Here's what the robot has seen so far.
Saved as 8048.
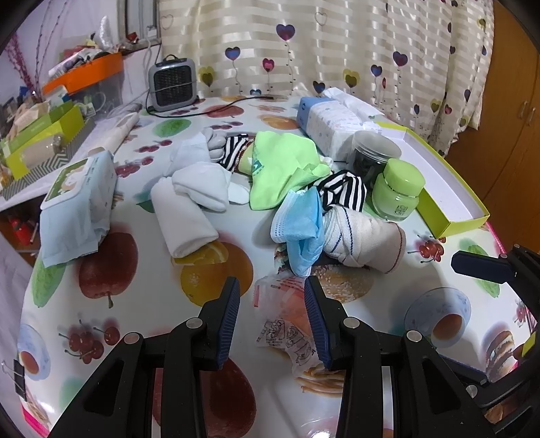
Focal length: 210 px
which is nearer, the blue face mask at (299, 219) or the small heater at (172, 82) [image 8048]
The blue face mask.

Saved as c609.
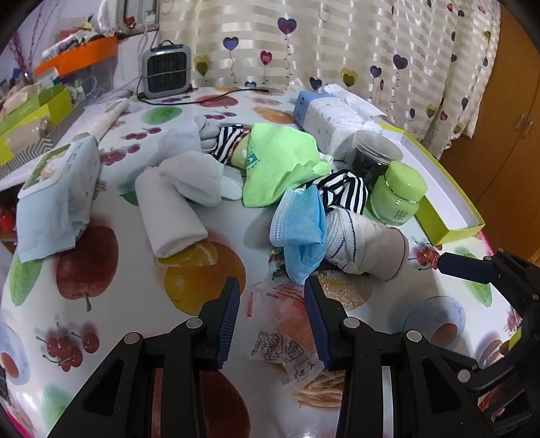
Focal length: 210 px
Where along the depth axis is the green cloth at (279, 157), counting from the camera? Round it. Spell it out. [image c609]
Twenty-one centimetres.

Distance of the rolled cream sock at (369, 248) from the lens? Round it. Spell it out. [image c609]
Fifteen centimetres.

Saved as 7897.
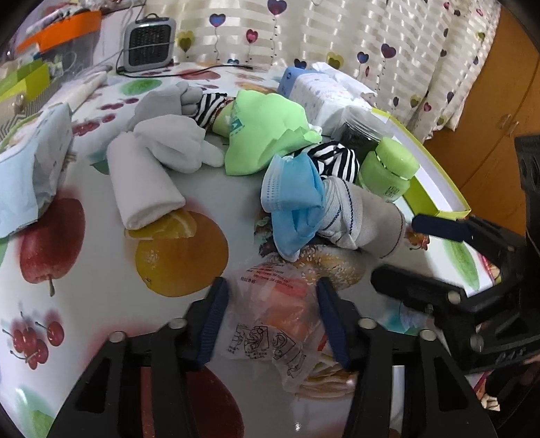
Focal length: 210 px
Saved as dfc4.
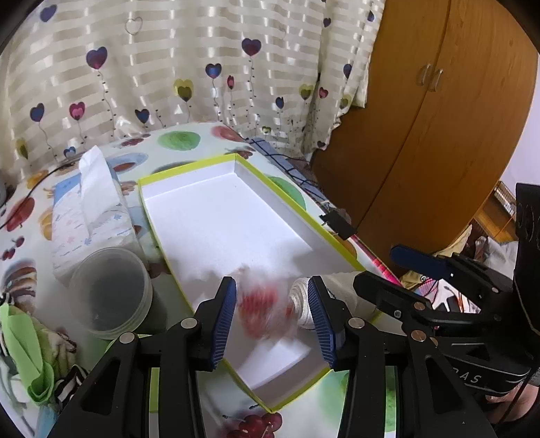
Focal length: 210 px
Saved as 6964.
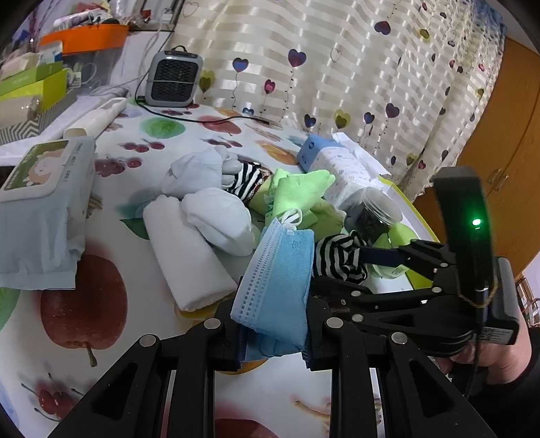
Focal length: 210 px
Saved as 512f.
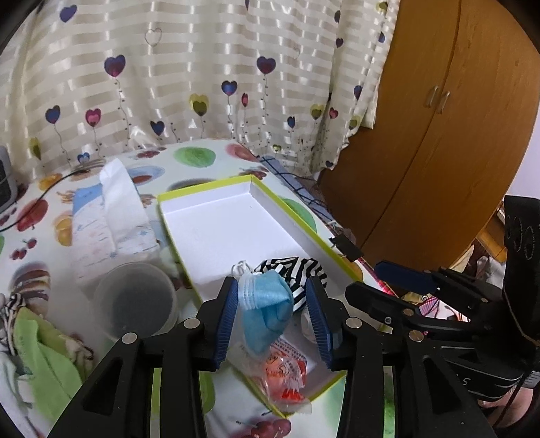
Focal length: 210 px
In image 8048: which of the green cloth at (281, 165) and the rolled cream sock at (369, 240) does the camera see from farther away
The green cloth.

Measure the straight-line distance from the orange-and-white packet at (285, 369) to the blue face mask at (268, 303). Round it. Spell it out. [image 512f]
Seven centimetres.

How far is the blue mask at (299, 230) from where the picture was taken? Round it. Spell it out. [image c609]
Thirteen centimetres.

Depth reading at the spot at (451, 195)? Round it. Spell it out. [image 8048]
Twenty-eight centimetres.

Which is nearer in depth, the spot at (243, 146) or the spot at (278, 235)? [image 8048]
The spot at (278, 235).

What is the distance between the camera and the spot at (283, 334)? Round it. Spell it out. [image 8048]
Thirteen centimetres.

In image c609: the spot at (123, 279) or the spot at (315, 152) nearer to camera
The spot at (123, 279).

